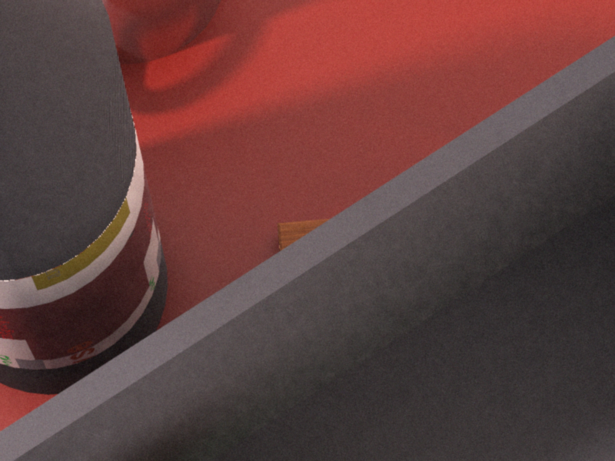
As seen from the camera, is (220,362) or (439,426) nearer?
(220,362)

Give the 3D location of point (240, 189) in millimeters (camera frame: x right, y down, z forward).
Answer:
(-26, -16, 889)

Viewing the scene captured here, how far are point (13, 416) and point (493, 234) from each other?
0.198m

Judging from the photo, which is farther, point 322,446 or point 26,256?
point 322,446

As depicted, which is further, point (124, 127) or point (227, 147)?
point (227, 147)

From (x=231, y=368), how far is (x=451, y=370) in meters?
0.139

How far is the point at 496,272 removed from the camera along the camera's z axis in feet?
2.871

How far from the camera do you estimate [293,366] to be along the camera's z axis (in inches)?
31.57

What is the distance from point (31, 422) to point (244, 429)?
0.544ft

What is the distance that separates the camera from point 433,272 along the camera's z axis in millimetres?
809

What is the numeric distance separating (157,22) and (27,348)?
14.8cm

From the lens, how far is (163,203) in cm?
88.8

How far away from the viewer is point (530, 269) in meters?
0.875

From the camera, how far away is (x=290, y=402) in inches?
33.46

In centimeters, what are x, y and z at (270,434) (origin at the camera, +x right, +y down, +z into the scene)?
(-1.4, 7.7, 85.6)

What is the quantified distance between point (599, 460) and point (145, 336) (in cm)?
17.8

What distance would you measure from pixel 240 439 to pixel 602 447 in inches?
5.37

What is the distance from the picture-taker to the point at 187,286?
877 millimetres

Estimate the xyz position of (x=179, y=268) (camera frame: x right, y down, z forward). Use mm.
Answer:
(-50, 15, 880)

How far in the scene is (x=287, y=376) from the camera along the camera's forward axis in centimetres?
81.0

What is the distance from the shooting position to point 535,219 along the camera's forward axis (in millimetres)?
836
